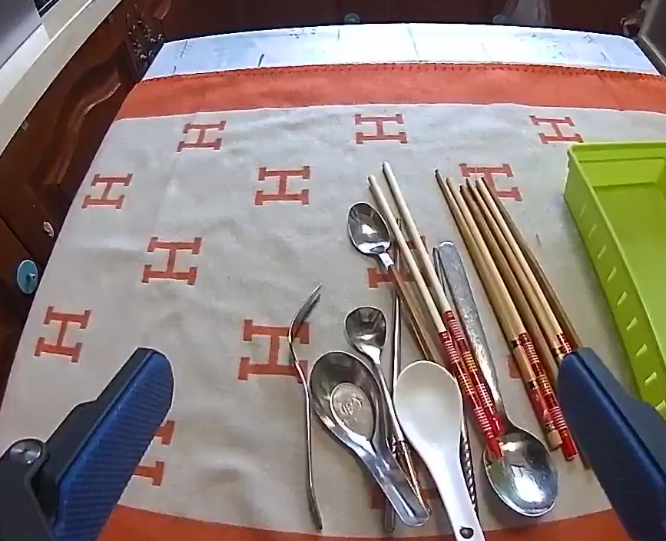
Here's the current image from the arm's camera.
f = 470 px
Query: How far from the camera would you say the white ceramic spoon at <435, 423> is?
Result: 26.8 cm
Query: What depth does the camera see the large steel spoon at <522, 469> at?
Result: 24.1 cm
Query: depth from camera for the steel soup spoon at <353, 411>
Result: 28.2 cm
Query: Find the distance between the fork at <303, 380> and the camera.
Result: 29.6 cm
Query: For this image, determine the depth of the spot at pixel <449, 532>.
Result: 23.4 cm
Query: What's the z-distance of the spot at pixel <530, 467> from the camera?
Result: 24.0 cm
